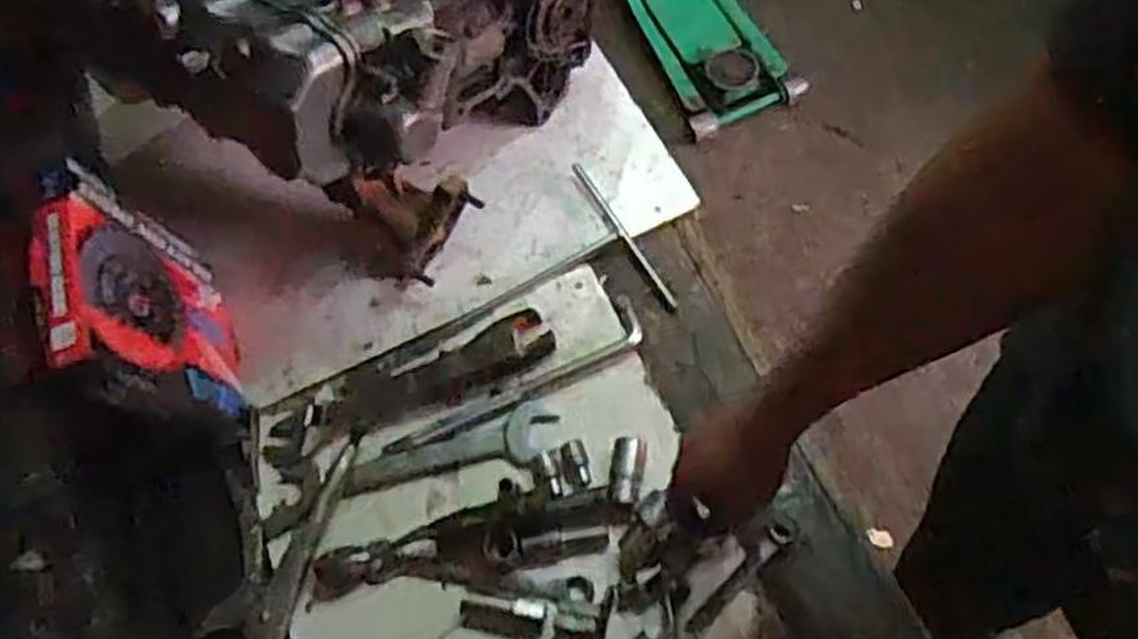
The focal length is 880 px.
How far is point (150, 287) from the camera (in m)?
0.76
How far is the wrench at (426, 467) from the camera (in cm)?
78.9
